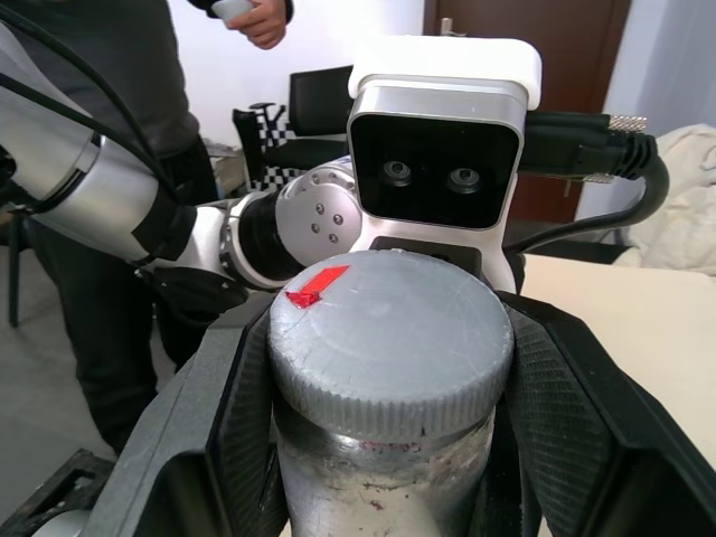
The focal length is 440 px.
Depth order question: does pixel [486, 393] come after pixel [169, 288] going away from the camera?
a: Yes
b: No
b
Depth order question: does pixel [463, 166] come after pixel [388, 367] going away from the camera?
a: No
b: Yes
b
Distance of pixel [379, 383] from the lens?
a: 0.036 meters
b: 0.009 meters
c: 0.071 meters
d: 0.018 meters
c
